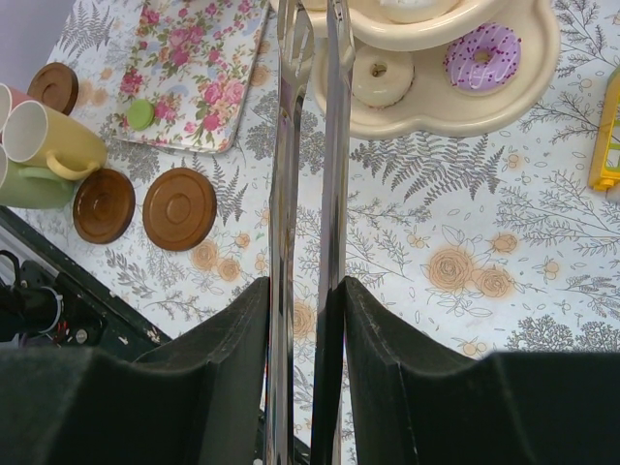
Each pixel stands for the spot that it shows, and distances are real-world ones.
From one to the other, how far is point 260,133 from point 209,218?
123mm

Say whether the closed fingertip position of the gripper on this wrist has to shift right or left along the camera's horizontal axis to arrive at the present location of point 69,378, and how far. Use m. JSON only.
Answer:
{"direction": "left", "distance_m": 0.020}

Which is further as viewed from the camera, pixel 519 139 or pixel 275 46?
pixel 275 46

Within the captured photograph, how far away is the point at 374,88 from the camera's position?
394 millimetres

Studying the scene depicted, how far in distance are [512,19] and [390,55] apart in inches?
4.93

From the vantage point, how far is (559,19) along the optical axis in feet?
1.22

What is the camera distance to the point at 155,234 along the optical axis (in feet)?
1.62

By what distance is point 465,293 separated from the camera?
36.8 cm

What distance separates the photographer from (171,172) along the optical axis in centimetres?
50.1

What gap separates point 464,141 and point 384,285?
16.9 cm

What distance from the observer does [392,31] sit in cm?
27.1

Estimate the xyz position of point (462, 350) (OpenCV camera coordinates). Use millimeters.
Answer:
(146, 109, 362)

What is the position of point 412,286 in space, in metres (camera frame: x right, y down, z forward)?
(0.104, 0.050, 0.387)

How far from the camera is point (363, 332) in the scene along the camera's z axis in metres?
0.09

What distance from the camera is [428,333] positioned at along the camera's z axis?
37.6cm

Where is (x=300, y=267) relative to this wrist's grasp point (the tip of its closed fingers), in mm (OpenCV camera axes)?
(-9, 16, 282)

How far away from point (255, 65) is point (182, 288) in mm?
302

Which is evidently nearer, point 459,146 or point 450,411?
point 450,411

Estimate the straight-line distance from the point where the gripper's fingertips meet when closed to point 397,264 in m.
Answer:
0.26

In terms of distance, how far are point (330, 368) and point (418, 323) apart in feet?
0.91

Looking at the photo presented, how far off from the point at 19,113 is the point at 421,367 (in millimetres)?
607

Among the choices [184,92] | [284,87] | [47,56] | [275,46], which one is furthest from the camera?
[47,56]

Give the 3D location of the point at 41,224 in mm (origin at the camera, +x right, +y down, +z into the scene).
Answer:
(-426, -20, 596)

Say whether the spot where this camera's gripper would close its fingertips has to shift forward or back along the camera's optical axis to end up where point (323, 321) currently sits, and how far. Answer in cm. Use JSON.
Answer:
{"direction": "back", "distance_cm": 1.9}

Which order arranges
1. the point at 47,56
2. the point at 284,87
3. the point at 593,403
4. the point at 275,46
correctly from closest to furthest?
the point at 593,403 < the point at 284,87 < the point at 275,46 < the point at 47,56

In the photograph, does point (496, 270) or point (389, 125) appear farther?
point (389, 125)

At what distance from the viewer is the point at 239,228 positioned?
1.529 feet
